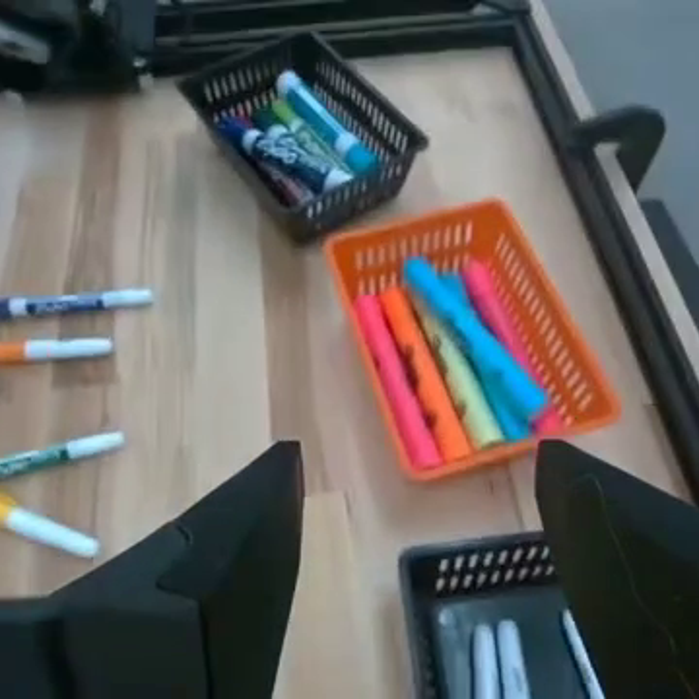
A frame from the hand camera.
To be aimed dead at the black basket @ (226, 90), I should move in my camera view up.
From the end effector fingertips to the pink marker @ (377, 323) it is 27.2 centimeters.
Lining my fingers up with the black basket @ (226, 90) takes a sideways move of 11.1 centimeters to the left.
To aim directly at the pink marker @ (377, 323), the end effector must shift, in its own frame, down.
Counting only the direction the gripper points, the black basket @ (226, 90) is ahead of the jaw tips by 40.8 centimeters.
